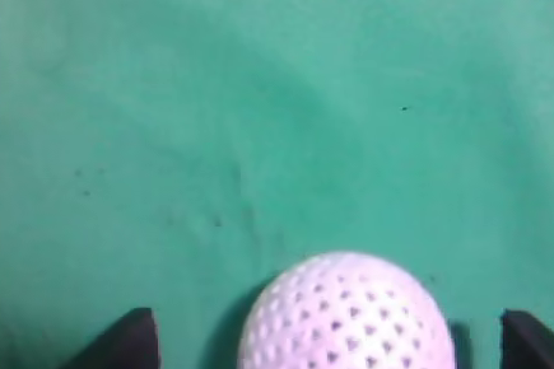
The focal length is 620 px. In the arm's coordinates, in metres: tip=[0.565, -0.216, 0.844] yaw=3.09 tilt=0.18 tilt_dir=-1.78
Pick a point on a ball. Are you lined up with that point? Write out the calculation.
Ball: at (348, 365)
Where the gripper would land: (324, 303)
Error right in the image ≈ 0.003 m
Error up in the image ≈ -0.003 m
Image right, in the arm's axes = (cos(yaw), sin(yaw)) = (cos(3.09), sin(3.09)) = (-0.999, 0.052)
Image up, in the arm's axes = (-sin(yaw), cos(yaw)) = (-0.052, -0.999)
Move = error right · image right + error up · image up = 0.003 · (-0.999, 0.052) + (-0.003) · (-0.052, -0.999) = (-0.003, 0.003) m
New position = tip + move = (0.565, -0.216) + (-0.003, 0.003) = (0.562, -0.213) m
Length of the move = √((-0.003)² + 0.003²) = 0.004 m
Lined up (within 0.02 m)? 0.004 < 0.02, so yes
